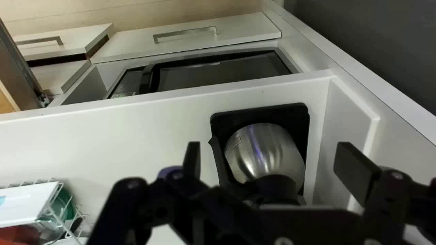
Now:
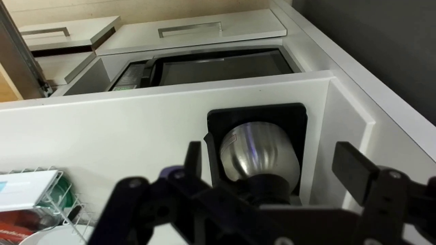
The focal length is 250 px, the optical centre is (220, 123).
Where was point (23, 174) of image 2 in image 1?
[22, 187]
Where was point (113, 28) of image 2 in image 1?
[106, 35]
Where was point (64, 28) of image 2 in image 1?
[58, 37]
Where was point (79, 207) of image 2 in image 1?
[80, 219]
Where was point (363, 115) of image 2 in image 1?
[367, 112]
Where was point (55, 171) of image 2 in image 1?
[55, 183]
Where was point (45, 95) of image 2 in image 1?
[42, 105]
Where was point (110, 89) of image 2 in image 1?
[109, 96]
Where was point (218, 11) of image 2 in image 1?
[211, 16]
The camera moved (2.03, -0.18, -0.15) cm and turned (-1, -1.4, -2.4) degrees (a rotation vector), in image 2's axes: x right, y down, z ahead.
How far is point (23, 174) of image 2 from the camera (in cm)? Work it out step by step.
Same point in image 1: (22, 187)
Lens distortion: small
Without the rotation = (22, 187) rotated by (1, 1.4, 2.4) degrees = (30, 173)
Disparity in x = 30 - 23 = 7 px, too small to triangulate
Depth ≈ 62.6 cm
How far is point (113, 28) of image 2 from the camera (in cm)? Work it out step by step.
Same point in image 1: (106, 35)
Lens distortion: small
Without the rotation = (106, 35) rotated by (1, 1.4, 2.4) degrees = (116, 26)
Disparity in x = 116 - 113 = 3 px, too small to triangulate
Depth ≈ 118.8 cm
